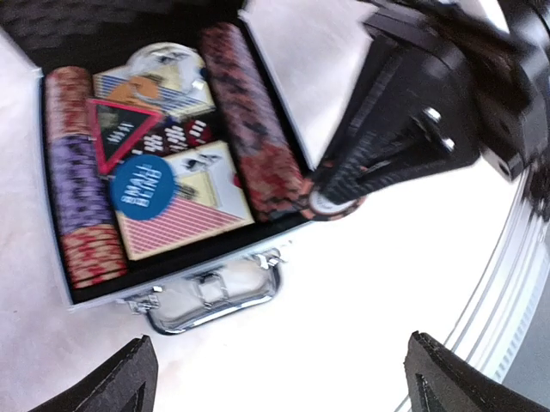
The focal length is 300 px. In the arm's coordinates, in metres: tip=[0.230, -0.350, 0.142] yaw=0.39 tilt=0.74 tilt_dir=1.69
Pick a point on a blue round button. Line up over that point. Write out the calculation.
Blue round button: pixel (143, 184)
Going straight down, the gripper lands at: (237, 315)
Error right in the picture ≈ -0.070 m
Error up in the picture ≈ 0.092 m
Picture right, in the arm's axes = (cos(yaw), sin(yaw)) = (cos(0.39), sin(0.39)) = (0.925, 0.380)
Picture up, in the arm's axes = (-sin(yaw), cos(yaw)) = (-0.380, 0.925)
Move = error right × picture right + error up × picture up = -0.070 × (0.925, 0.380) + 0.092 × (-0.380, 0.925) = (-0.100, 0.059) m
Goal = tip + move = (0.230, -0.350) + (-0.100, 0.059) = (0.130, -0.291) m
Distance to move = √((-0.100)² + 0.059²) = 0.116 m
Lined up to begin with (within 0.02 m)? 0.116 ≥ 0.02, so no
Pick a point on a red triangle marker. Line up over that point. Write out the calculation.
Red triangle marker: pixel (119, 124)
Going straight down, the gripper lands at: (237, 315)
Error right in the picture ≈ -0.094 m
Error up in the picture ≈ 0.134 m
Picture right, in the arm's axes = (cos(yaw), sin(yaw)) = (cos(0.39), sin(0.39)) = (0.925, 0.380)
Picture up, in the arm's axes = (-sin(yaw), cos(yaw)) = (-0.380, 0.925)
Move = error right × picture right + error up × picture up = -0.094 × (0.925, 0.380) + 0.134 × (-0.380, 0.925) = (-0.138, 0.088) m
Goal = tip + move = (0.230, -0.350) + (-0.138, 0.088) = (0.092, -0.262) m
Distance to move = √((-0.138)² + 0.088²) = 0.164 m
Lined up to begin with (within 0.02 m)? 0.164 ≥ 0.02, so no
